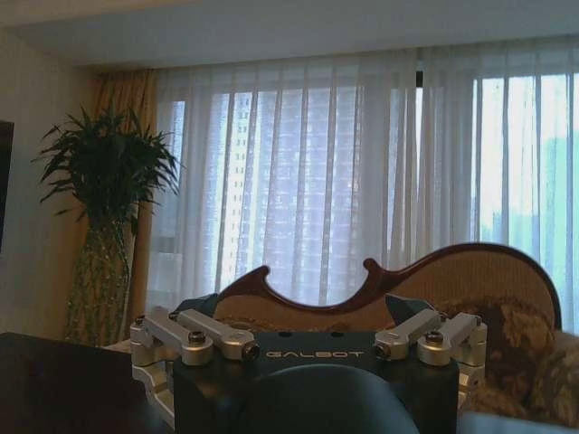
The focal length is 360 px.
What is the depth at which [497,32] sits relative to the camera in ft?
6.393

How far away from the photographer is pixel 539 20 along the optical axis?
71.96 inches

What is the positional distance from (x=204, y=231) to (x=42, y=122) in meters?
1.343

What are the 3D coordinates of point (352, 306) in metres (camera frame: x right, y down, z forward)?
(0.329, 0.425, 1.742)

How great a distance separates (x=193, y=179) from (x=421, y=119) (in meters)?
1.699

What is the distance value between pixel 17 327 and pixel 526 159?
11.255ft

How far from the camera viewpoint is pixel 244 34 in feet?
6.923

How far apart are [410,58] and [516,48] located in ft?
2.106

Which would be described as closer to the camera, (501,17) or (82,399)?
(82,399)

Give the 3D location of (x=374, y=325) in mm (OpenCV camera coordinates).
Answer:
(407, 479, 1606)

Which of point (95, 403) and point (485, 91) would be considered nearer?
point (95, 403)

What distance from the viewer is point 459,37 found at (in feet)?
6.620

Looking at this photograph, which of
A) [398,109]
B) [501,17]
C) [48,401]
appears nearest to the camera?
[48,401]

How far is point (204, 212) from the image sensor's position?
105.34 inches

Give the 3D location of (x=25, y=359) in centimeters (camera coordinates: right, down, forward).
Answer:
(-44.7, 24.0, 60.3)

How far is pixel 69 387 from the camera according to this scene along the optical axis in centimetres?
50.8

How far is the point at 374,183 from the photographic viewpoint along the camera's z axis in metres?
2.371

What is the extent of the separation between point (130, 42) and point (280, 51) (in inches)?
37.85

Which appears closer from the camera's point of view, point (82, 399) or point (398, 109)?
point (82, 399)

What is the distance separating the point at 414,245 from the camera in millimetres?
2274

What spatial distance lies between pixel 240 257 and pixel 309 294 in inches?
22.36

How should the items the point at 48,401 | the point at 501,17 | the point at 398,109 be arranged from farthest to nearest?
the point at 398,109
the point at 501,17
the point at 48,401

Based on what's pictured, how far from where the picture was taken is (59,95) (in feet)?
8.356
